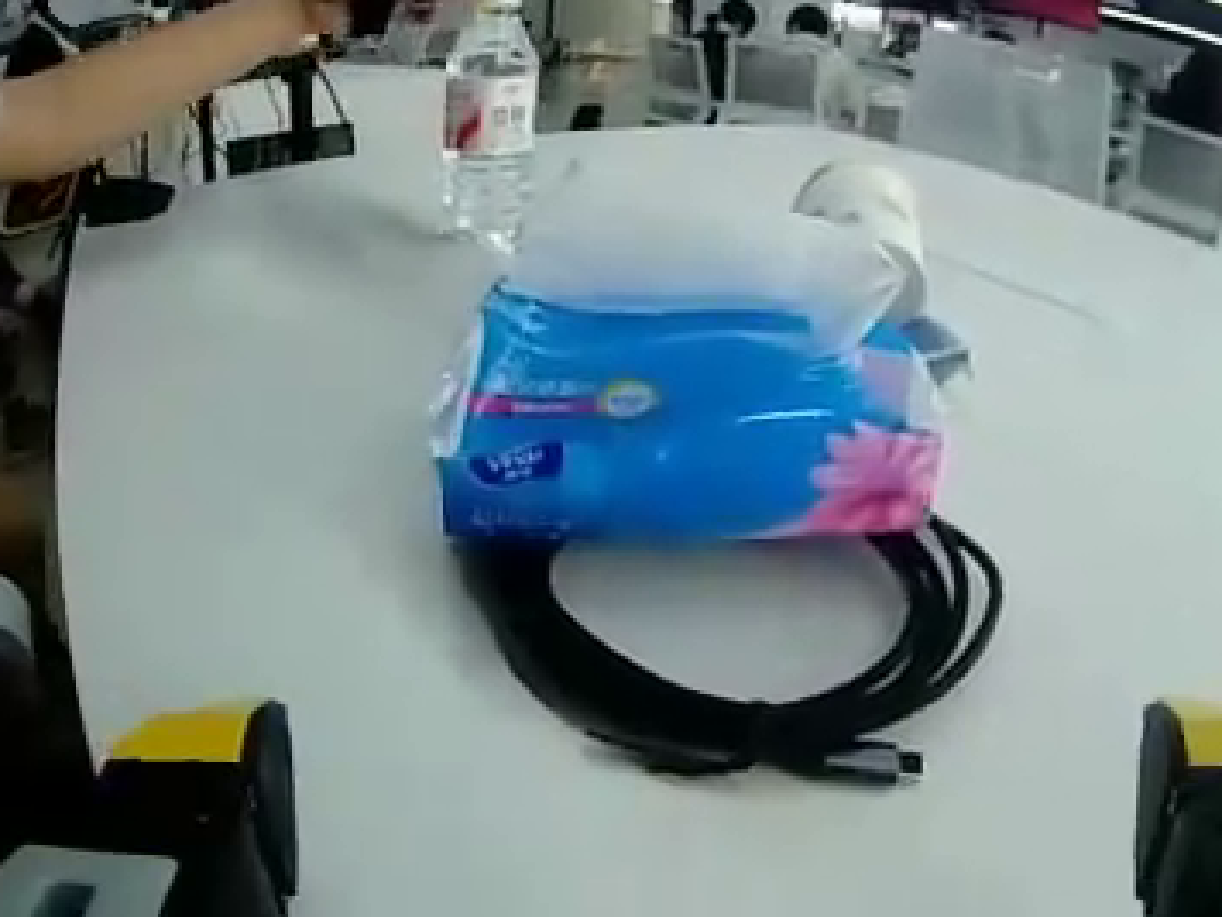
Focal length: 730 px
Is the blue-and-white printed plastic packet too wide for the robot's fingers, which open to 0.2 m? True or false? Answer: False
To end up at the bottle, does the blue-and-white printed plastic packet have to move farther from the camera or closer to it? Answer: Farther
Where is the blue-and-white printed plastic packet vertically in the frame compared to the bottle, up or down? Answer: Down
